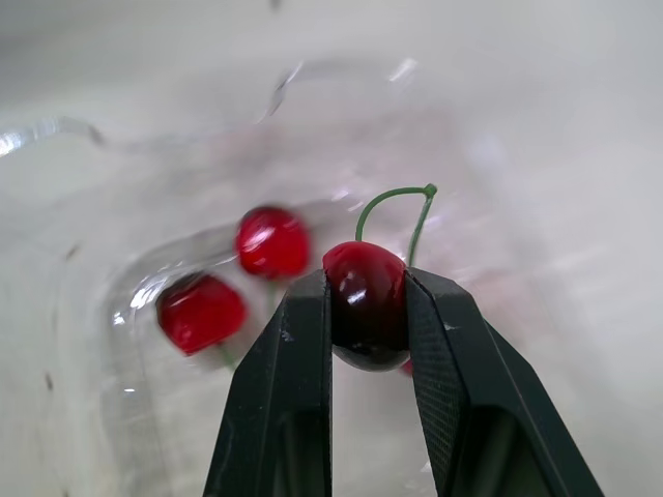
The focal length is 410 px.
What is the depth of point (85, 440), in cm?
15.6
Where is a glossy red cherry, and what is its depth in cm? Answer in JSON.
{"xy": [272, 249], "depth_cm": 16.5}
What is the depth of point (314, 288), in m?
0.084
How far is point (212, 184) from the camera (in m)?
0.190
